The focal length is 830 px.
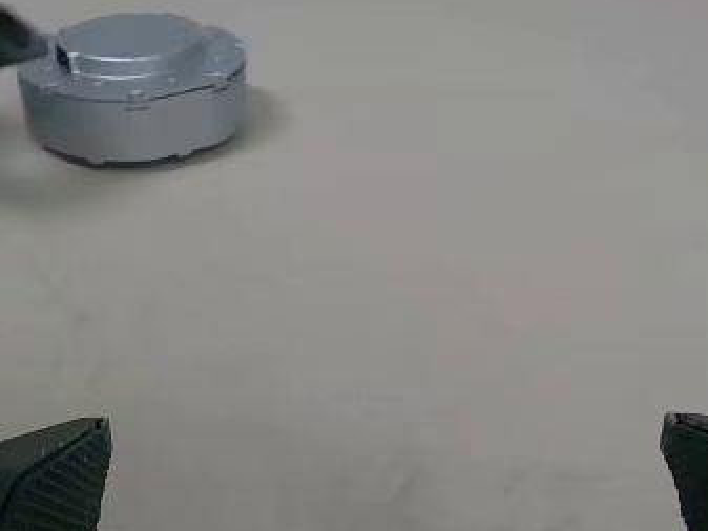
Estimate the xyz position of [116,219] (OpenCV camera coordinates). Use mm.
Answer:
(-83, -16, 290)

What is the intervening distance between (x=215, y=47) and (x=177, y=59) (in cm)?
2.8

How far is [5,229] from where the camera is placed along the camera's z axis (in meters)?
0.282

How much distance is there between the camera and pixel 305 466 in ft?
0.637

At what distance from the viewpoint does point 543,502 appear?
7.43 inches

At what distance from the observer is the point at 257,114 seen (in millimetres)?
368

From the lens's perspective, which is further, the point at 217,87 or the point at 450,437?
the point at 217,87

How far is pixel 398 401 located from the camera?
21.4 centimetres

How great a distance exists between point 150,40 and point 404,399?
0.193 metres

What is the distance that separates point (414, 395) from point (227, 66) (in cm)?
17.9

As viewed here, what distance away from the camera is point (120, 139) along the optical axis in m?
0.318

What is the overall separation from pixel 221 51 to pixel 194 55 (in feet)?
0.055

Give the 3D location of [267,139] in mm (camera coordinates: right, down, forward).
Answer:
(-35, -51, 348)

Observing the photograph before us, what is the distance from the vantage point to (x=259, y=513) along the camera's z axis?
18.2cm

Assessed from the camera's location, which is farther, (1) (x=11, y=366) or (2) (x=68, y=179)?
(2) (x=68, y=179)

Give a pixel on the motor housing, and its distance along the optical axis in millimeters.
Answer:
(135,122), 316 millimeters

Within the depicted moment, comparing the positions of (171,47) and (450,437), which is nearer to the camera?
(450,437)

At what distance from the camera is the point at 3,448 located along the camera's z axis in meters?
0.083
